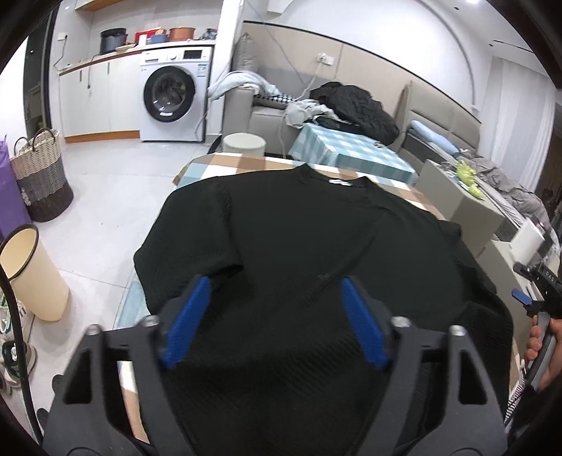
Is the distance from the camera to point (114, 181) greater than the distance to point (161, 342)? Return a boolean.

True

Is the distance from the camera to point (152, 243) greater than the distance to point (378, 73)? Return a boolean.

False

Is the distance from the camera to point (225, 348) greater than the distance to point (117, 115)? Return a boolean.

False

